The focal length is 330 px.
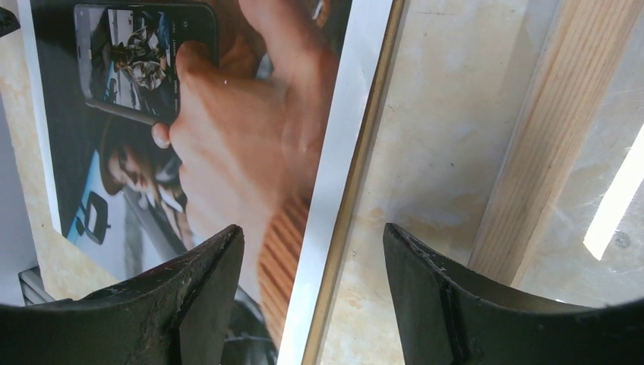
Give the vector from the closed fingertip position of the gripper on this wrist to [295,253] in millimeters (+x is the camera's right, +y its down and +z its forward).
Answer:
(-11, 17, 31)

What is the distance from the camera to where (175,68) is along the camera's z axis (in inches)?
7.37

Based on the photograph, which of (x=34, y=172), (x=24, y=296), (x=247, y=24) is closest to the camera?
(x=247, y=24)

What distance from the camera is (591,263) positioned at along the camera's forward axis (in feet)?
0.360

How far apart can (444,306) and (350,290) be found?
0.296 feet

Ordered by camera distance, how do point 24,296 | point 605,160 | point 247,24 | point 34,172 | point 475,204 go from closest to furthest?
point 605,160 < point 475,204 < point 247,24 < point 34,172 < point 24,296

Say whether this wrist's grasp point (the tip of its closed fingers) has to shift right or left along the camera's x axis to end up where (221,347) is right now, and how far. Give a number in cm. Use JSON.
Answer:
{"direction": "left", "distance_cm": 3.2}

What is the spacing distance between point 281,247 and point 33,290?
457mm

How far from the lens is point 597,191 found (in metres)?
0.104

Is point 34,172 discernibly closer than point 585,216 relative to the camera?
No

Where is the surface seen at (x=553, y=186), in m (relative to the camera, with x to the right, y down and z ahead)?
(0.078, 0.001, 0.109)

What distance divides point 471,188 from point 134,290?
112mm

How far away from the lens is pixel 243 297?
0.215 meters

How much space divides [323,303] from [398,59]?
0.416 ft

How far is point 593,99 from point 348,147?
3.32 inches

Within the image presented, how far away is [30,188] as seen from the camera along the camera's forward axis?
13.54 inches

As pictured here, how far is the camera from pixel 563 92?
101mm

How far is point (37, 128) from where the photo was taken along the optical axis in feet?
0.959

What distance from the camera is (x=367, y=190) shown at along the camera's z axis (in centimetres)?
14.5

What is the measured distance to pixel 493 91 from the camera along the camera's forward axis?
11.1 cm

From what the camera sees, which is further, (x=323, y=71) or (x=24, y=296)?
(x=24, y=296)

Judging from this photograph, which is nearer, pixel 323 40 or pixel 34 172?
pixel 323 40

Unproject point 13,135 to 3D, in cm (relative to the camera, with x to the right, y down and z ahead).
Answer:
(-31.1, -4.9, 32.6)

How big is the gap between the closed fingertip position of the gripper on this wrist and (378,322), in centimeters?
5.9

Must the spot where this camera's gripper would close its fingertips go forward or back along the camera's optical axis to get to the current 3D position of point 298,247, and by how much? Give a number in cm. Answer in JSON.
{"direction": "forward", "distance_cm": 2.8}

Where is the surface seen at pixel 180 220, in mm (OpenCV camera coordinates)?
(-98, 25, 227)
